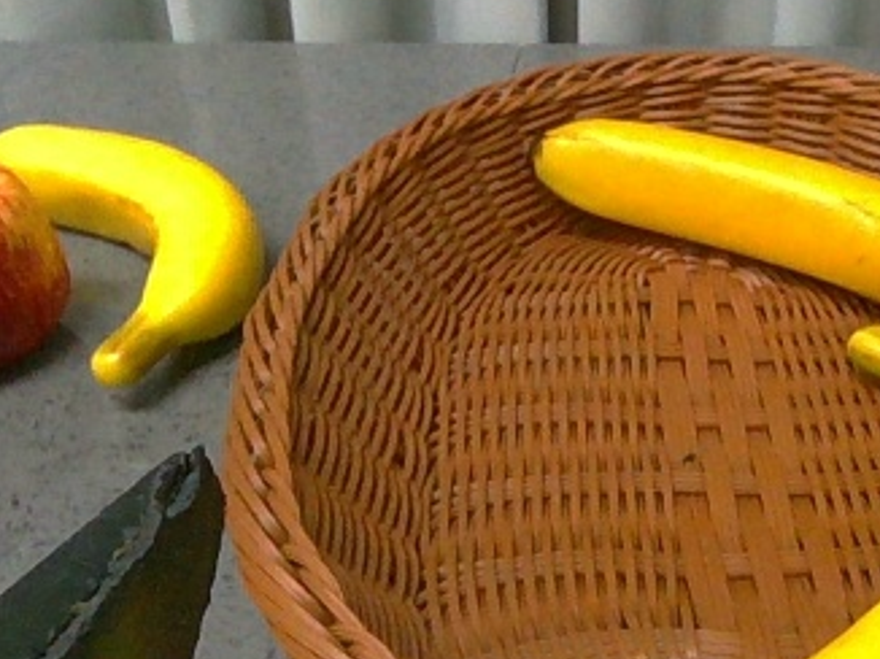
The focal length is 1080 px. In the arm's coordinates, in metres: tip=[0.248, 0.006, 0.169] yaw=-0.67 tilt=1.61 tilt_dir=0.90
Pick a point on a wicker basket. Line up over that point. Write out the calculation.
Wicker basket: at (568, 471)
Going straight down, the gripper lands: below the picture
Gap right in the picture ~ -0.003 m
Gap up in the picture ~ 0.168 m
Picture right, in the arm's axes = (cos(yaw), sin(yaw)) = (cos(-0.67), sin(-0.67)) = (0.784, -0.621)
Picture up, in the arm's axes = (-sin(yaw), cos(yaw)) = (0.621, 0.784)
Move = gap right * picture right + gap up * picture up = -0.003 * (0.784, -0.621) + 0.168 * (0.621, 0.784) = (0.102, 0.134) m
Target = tip + move = (0.248, 0.006) + (0.102, 0.134) = (0.350, 0.140) m
Distance to move = sqrt(0.102**2 + 0.134**2) = 0.168 m
Lined up before the move (within 0.02 m)? 0.168 >= 0.02, so no
